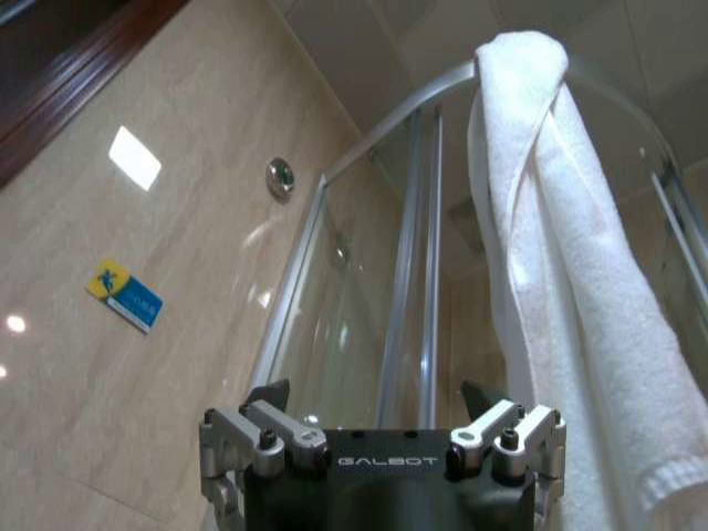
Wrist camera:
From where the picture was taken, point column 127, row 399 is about 63 centimetres away.
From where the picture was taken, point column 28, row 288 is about 57 centimetres away.
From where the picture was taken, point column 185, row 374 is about 71 centimetres away.
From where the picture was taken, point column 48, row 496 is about 52 centimetres away.
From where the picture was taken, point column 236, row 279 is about 86 centimetres away.
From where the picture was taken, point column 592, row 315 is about 35 centimetres away.
